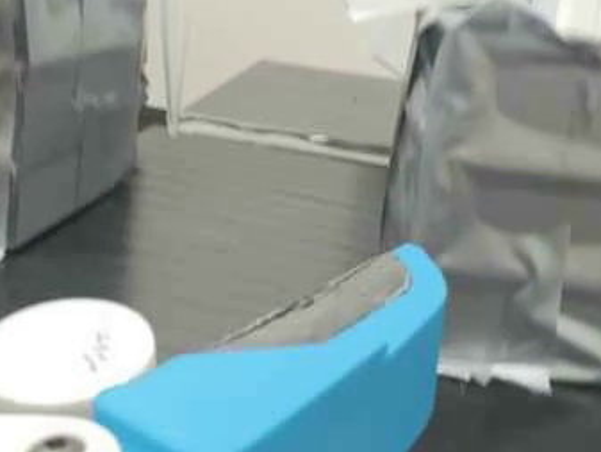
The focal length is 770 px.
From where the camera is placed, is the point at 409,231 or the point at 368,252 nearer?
the point at 409,231

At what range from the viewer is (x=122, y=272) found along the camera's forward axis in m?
0.302

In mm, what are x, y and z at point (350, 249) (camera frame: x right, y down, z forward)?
(22, 10, 344)

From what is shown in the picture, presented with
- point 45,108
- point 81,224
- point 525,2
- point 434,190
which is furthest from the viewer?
point 81,224

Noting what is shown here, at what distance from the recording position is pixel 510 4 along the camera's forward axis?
216mm

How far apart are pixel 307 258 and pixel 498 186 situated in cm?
11.3

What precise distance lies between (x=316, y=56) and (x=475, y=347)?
0.883 meters

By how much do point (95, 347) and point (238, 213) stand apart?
0.641ft

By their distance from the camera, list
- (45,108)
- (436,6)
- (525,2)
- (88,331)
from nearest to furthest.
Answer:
(88,331)
(525,2)
(436,6)
(45,108)

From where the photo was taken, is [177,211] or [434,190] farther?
[177,211]

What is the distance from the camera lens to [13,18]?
26.8cm

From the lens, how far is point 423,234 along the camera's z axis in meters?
0.244

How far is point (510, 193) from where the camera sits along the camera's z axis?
23.9 cm

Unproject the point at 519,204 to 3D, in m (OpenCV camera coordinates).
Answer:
(0.068, -0.007, 0.241)

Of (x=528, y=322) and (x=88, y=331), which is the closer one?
(x=88, y=331)

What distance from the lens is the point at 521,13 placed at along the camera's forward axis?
0.712 ft

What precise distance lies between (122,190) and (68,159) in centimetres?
5.5

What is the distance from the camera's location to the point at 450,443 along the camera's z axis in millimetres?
226

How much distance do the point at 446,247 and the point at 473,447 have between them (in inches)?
2.33

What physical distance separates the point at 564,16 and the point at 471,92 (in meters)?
0.033

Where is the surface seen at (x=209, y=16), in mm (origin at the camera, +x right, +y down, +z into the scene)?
(-133, -306, 1117)

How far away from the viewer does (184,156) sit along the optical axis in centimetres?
43.7

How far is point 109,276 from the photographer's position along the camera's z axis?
0.977ft
